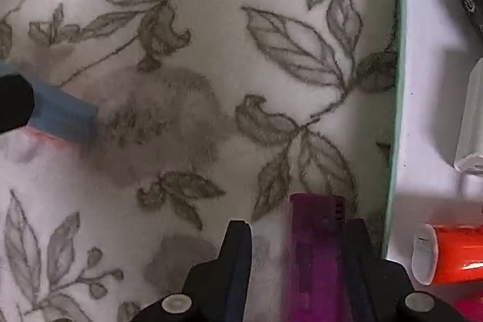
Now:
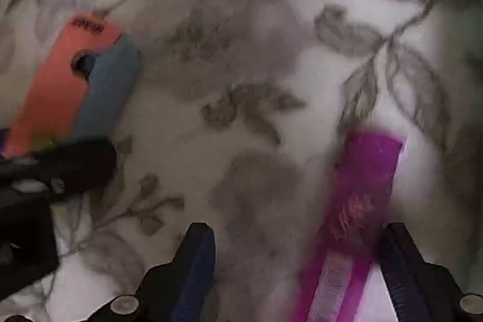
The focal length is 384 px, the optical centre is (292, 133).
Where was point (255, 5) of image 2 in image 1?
[184, 92]
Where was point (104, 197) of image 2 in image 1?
[58, 264]
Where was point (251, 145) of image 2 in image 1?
[178, 227]
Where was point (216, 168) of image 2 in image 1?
[148, 246]
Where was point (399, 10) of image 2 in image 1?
[316, 97]
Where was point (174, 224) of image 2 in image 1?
[116, 292]
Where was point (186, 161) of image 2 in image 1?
[124, 238]
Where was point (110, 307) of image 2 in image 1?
on the gripper
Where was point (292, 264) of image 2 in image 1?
out of view
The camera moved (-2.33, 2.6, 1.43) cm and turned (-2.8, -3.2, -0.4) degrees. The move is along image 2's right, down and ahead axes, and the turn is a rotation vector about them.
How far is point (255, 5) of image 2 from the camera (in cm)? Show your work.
Match in image 1: (184, 92)
Lens distortion: too large to triangulate
Depth by eye: about 15.1 cm
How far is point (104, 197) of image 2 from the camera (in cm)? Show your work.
Match in image 1: (58, 264)
Lens distortion: too large to triangulate
Depth by eye: about 13.6 cm
